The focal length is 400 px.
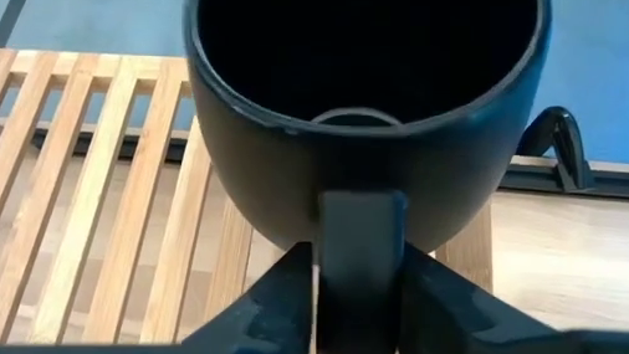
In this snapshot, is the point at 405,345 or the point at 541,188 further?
the point at 541,188

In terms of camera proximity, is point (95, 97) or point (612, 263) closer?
point (95, 97)

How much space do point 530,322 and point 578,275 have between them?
31.7 cm

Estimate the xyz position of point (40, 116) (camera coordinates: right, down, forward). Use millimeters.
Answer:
(-149, -33, 214)

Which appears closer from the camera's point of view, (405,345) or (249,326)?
(249,326)

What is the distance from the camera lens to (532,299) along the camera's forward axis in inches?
12.39

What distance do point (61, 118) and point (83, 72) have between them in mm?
29

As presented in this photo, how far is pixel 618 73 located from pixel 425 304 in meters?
1.38

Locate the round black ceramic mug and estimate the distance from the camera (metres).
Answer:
(363, 97), 0.158 metres

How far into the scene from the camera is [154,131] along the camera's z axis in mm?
200

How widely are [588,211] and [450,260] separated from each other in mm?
247

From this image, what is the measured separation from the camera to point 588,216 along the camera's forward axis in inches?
13.21

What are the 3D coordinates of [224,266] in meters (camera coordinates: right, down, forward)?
(-0.039, 0.039, 0.172)

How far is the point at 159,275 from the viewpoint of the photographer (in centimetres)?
17.3

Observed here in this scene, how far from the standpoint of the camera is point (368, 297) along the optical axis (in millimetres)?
83

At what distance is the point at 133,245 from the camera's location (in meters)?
0.18

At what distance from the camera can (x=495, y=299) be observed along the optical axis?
0.07 m

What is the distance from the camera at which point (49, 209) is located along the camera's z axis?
7.56 inches
